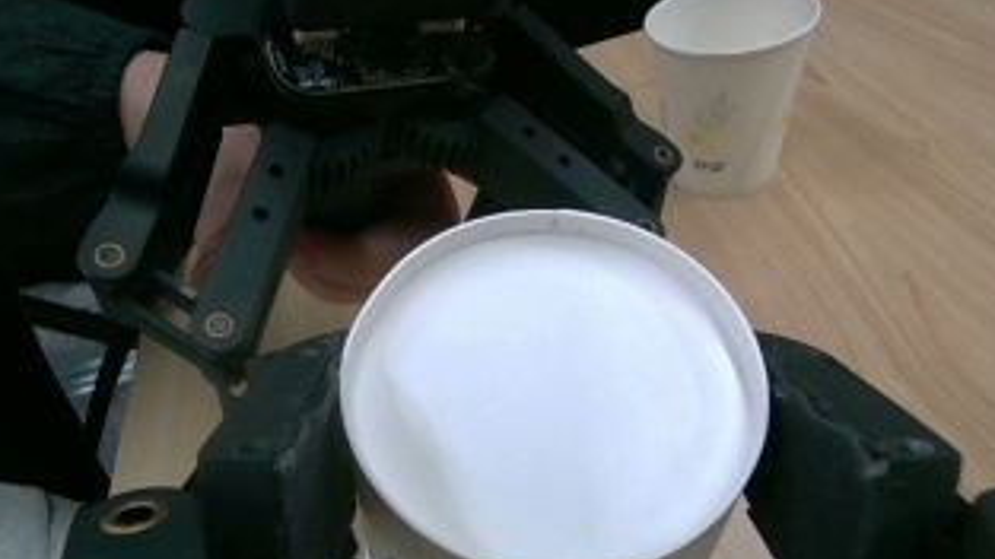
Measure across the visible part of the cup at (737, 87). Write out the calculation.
Actual size ≈ 5.9 cm
Opposite edges: (659, 87), (796, 87)
Size in the image = 796 - 659 = 137 px
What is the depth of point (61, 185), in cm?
22.8
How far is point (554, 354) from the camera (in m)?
0.081
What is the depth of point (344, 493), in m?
0.084
